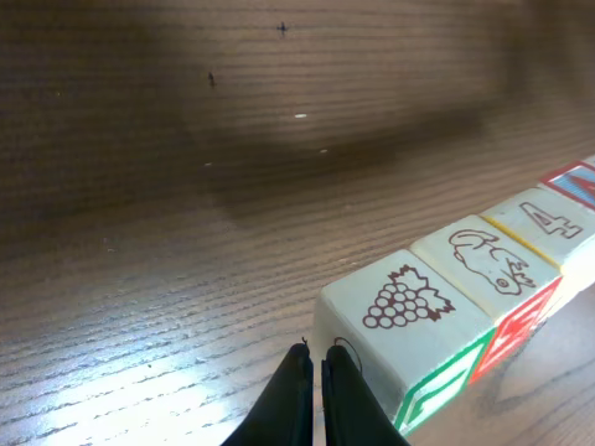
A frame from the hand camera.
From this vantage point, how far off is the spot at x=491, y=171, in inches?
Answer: 8.9 in or so.
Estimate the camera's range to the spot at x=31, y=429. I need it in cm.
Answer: About 13.1 cm.
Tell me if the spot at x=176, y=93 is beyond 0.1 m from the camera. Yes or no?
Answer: Yes
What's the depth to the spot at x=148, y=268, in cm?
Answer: That's 14.5 cm.
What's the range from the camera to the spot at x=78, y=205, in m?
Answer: About 0.134 m.
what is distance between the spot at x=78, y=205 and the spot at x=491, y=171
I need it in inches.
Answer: About 8.1 in apart.
